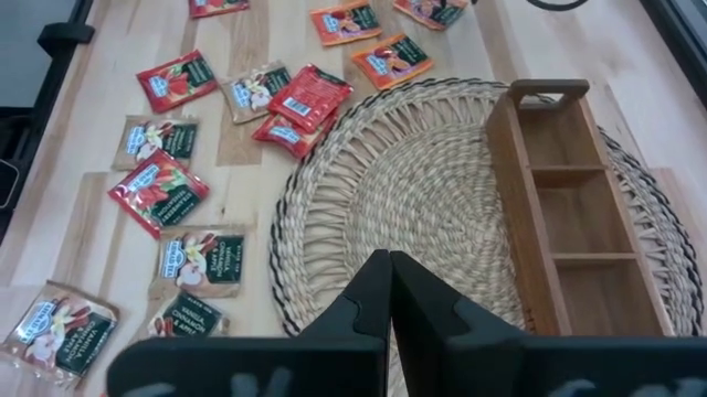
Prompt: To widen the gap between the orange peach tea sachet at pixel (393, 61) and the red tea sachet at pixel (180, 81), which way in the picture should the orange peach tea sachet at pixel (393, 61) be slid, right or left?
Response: right

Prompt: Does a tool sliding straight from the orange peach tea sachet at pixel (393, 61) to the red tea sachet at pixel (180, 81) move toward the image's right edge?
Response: no

